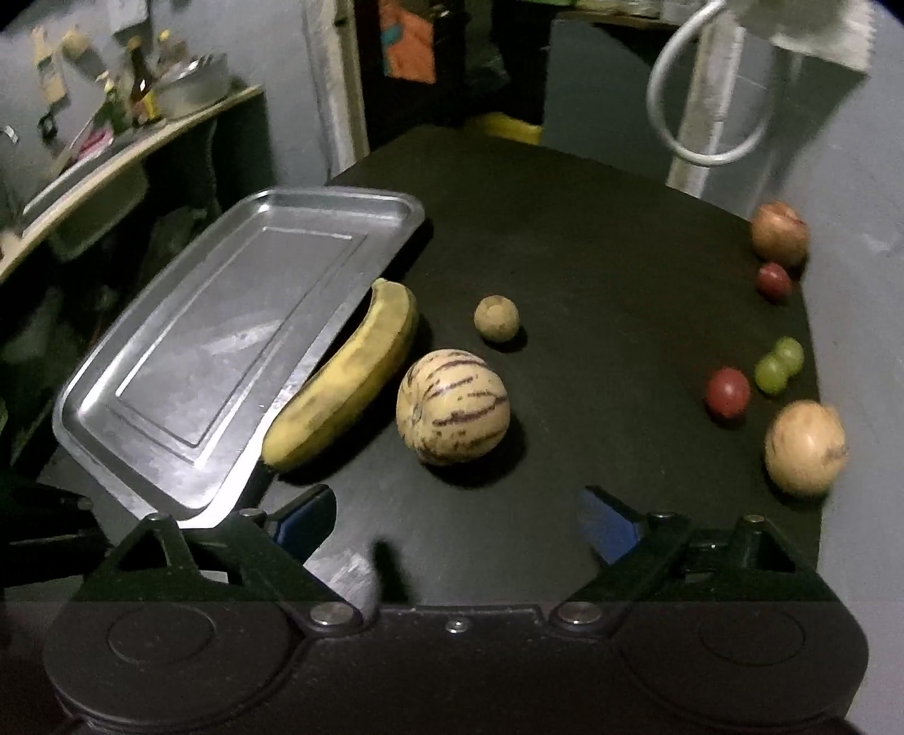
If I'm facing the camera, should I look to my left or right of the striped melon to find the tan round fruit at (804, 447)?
left
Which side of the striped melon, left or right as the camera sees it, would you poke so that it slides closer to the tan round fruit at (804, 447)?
left
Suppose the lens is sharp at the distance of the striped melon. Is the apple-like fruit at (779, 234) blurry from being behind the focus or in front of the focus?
behind the focus
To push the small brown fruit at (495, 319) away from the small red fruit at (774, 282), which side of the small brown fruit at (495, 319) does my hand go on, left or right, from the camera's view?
right
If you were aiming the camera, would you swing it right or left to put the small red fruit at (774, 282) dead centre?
right
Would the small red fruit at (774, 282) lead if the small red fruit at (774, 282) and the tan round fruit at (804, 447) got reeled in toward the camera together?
no
